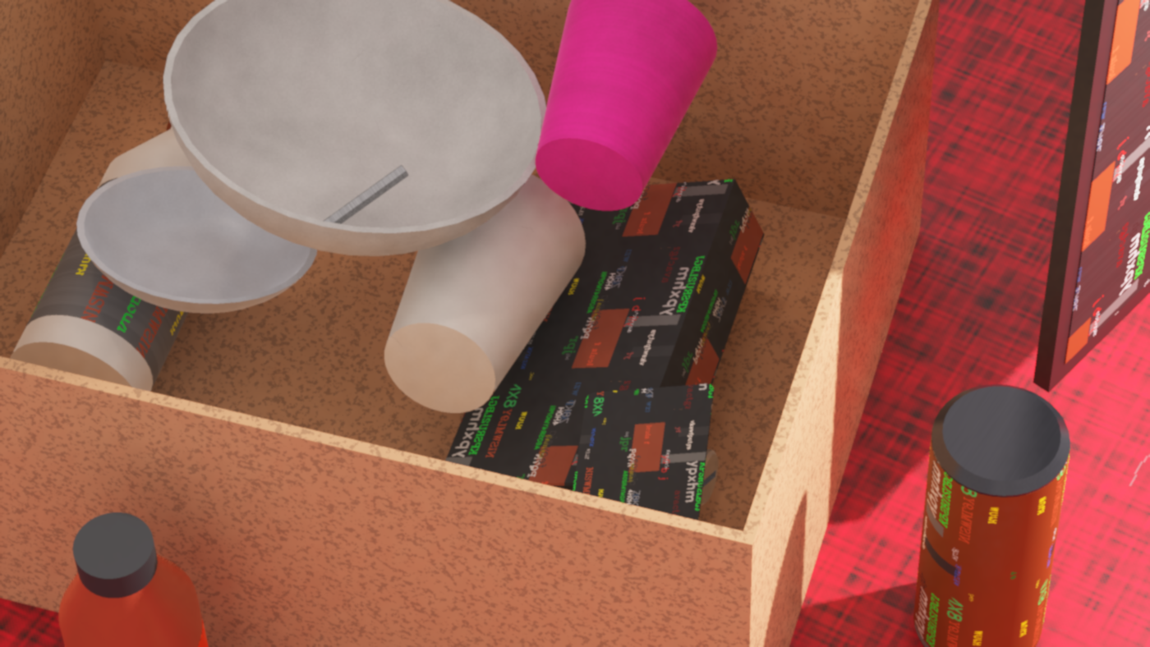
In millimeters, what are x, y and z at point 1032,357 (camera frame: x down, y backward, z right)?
(15, -1462, 201)

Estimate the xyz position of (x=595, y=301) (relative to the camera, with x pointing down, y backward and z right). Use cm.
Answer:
(-0.9, -142.0, 0.9)

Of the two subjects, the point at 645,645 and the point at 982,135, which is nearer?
the point at 645,645

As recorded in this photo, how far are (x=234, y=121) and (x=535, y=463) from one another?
193 millimetres

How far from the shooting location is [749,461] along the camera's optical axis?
1.428 metres

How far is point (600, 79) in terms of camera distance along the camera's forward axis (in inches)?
52.90

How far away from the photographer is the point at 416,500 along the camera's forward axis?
1.243 m

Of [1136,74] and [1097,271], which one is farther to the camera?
[1097,271]

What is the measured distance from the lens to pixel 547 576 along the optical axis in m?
1.257

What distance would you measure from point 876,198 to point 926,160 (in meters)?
0.212

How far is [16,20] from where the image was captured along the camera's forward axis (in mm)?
1466

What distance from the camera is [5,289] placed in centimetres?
149.7

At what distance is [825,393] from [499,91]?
0.687ft

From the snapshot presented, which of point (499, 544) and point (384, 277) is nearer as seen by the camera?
point (499, 544)

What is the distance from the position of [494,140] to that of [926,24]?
18.8cm

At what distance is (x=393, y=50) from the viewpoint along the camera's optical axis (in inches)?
56.32

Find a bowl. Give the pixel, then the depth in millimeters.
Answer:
[185, 244], 1435 millimeters

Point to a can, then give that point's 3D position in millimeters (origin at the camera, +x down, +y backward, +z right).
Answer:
(990, 519), at (75, -1271, 159)

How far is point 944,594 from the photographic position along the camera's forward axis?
132.4 cm
